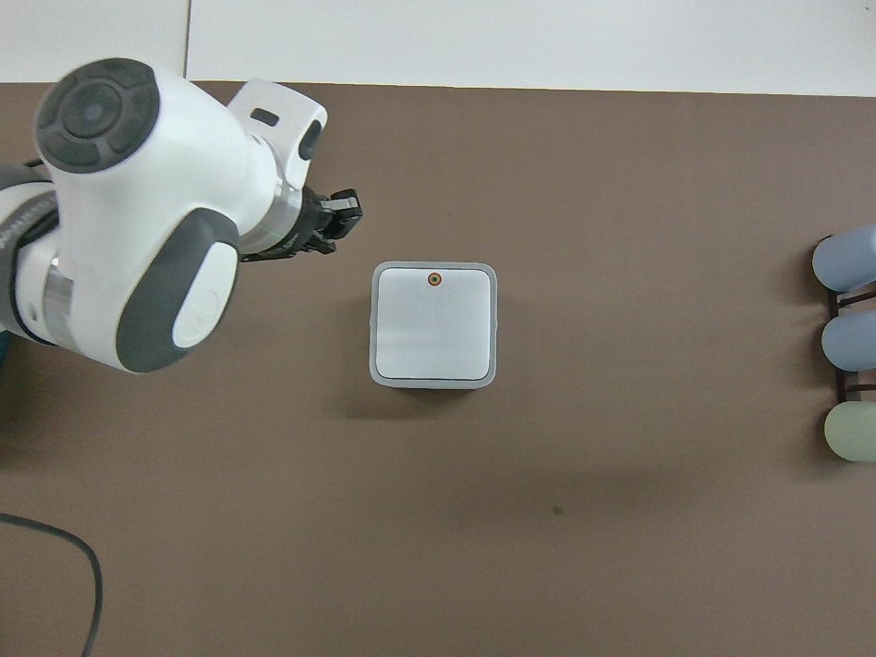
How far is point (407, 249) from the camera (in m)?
0.895
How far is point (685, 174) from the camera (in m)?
0.918
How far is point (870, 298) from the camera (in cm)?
87.5
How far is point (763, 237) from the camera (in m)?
0.899
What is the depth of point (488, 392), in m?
0.874
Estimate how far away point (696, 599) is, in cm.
83.7
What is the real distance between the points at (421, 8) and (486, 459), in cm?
67.6
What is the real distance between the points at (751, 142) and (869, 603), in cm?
65.3
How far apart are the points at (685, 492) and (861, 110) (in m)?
0.619
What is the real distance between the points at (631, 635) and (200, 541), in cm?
58.1
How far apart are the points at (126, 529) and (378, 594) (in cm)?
34.2
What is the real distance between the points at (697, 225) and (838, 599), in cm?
53.6
